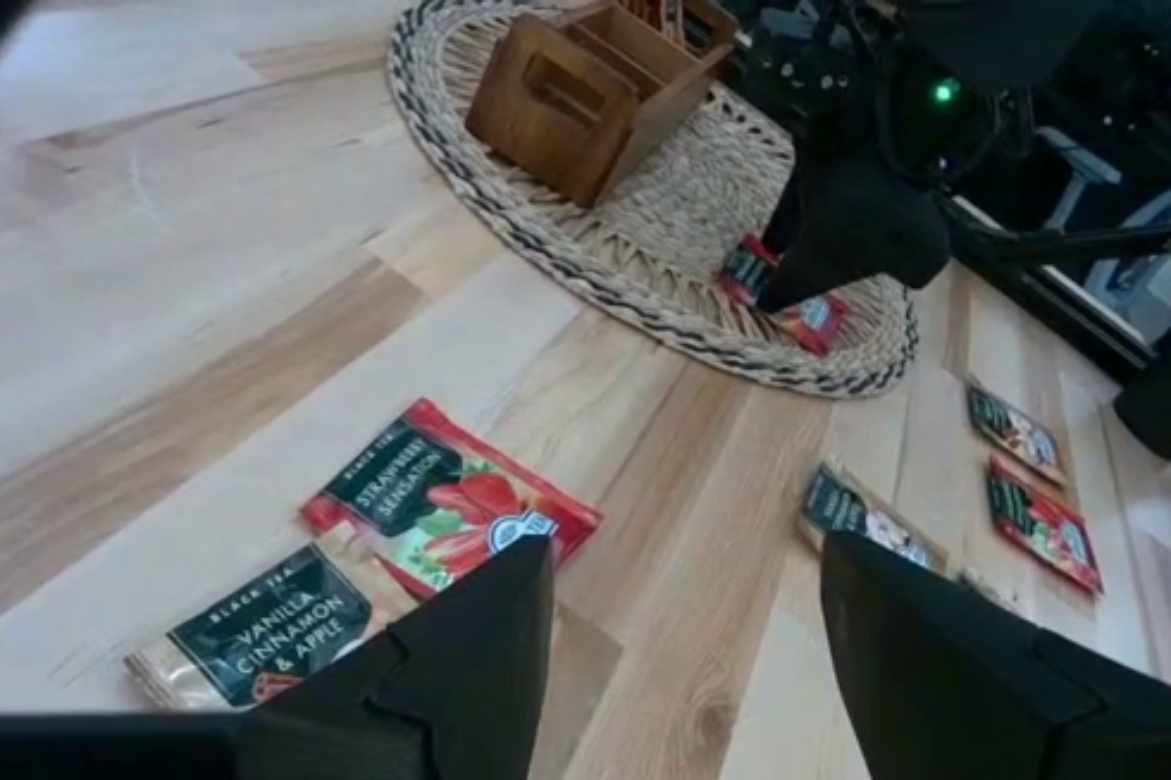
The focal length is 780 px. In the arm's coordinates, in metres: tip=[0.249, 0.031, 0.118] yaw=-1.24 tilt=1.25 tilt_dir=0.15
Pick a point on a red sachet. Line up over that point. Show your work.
Red sachet: at (451, 497)
Going straight down, the gripper lands: below the image
Offset right in the image ≈ -0.011 m
Offset up in the image ≈ 0.105 m
Image right, in the arm's axes = (cos(yaw), sin(yaw)) = (cos(-1.24), sin(-1.24)) = (0.325, -0.946)
Image up, in the arm's axes = (-sin(yaw), cos(yaw)) = (0.946, 0.325)
Move = offset right · image right + offset up · image up = -0.011 · (0.325, -0.946) + 0.105 · (0.946, 0.325) = (0.096, 0.045) m
Target = tip + move = (0.249, 0.031) + (0.096, 0.045) = (0.345, 0.076) m
Distance to move = √(0.096² + 0.045²) = 0.106 m
Already lined up (within 0.02 m)? 0.106 ≥ 0.02, so no
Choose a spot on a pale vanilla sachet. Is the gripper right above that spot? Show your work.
Pale vanilla sachet: at (261, 626)
Going straight down, the gripper lands: below the image
Offset right in the image ≈ -0.050 m
Offset up in the image ≈ 0.045 m
Image right, in the arm's axes = (cos(yaw), sin(yaw)) = (cos(-1.24), sin(-1.24)) = (0.325, -0.946)
Image up, in the arm's axes = (-sin(yaw), cos(yaw)) = (0.946, 0.325)
Move = offset right · image right + offset up · image up = -0.050 · (0.325, -0.946) + 0.045 · (0.946, 0.325) = (0.026, 0.062) m
Target = tip + move = (0.249, 0.031) + (0.026, 0.062) = (0.275, 0.093) m
Distance to move = √(0.026² + 0.062²) = 0.067 m
Lined up (within 0.02 m)? 0.067 ≥ 0.02, so no
